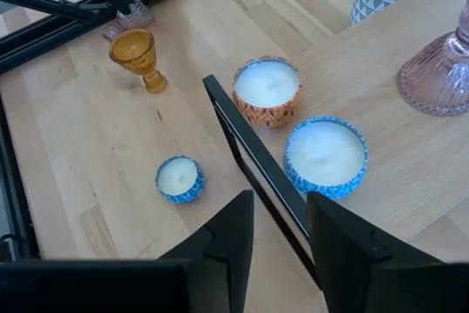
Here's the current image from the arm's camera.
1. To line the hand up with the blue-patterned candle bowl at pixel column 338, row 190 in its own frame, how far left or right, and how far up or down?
right 4.7 cm, then down 3.8 cm
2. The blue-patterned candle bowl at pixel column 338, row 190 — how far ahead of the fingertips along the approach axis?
approx. 8.2 cm
